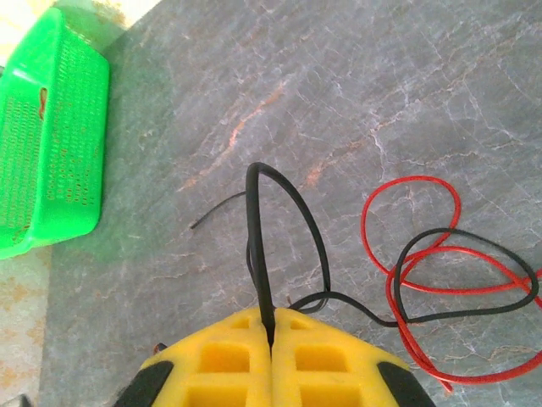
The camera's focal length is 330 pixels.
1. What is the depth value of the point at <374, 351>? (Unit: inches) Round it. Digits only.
3
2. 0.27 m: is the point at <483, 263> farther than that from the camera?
No
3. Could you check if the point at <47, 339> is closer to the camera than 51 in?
Yes
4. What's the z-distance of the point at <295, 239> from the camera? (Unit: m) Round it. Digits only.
0.29
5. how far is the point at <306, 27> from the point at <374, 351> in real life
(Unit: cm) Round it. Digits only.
32
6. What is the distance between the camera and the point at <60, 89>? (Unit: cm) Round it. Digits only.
46
